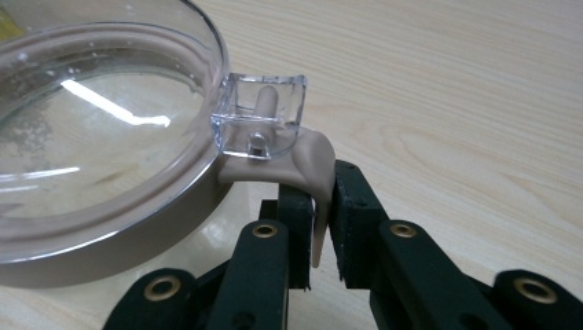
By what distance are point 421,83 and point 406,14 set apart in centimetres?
11.4

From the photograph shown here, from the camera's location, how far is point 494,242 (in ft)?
0.532

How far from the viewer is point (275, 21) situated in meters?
0.282

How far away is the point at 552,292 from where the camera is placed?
0.054 meters

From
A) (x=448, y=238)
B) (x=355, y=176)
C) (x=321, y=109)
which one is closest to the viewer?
(x=355, y=176)

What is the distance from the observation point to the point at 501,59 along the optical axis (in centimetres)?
27.3

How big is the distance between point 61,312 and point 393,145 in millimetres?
197

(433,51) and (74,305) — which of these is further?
(433,51)

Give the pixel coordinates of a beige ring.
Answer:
(103, 138)

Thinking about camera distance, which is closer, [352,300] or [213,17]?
[352,300]

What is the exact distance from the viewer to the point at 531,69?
0.873ft

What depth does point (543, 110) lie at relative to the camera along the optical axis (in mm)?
233

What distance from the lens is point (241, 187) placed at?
171 mm

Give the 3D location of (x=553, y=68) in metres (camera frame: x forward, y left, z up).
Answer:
(0.271, -0.239, 0.088)

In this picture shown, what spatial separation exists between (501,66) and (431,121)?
4.53 inches

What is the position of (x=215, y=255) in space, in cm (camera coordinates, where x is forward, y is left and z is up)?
(14.3, 3.6, -4.3)

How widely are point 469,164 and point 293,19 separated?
201mm

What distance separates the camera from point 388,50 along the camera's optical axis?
10.49 inches
